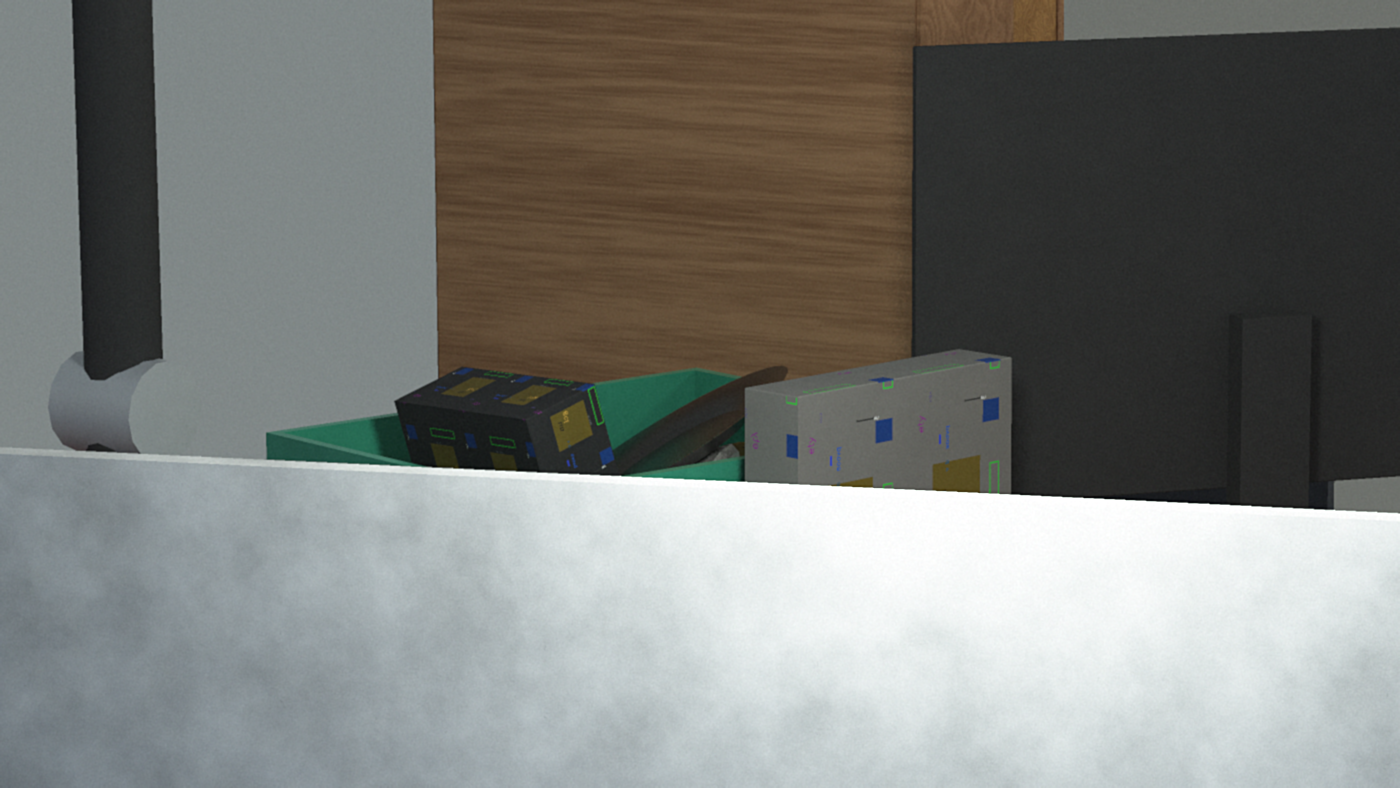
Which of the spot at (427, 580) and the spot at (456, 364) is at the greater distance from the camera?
the spot at (456, 364)
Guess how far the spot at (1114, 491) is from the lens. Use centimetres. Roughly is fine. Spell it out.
three hundred sixty-one centimetres
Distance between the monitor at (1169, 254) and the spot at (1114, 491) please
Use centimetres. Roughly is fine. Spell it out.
eighteen centimetres
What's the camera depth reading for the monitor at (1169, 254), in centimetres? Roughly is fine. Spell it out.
three hundred fifty-nine centimetres
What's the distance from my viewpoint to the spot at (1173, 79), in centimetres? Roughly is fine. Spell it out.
three hundred fifty-seven centimetres
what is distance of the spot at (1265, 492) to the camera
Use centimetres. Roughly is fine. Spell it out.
three hundred sixty-two centimetres
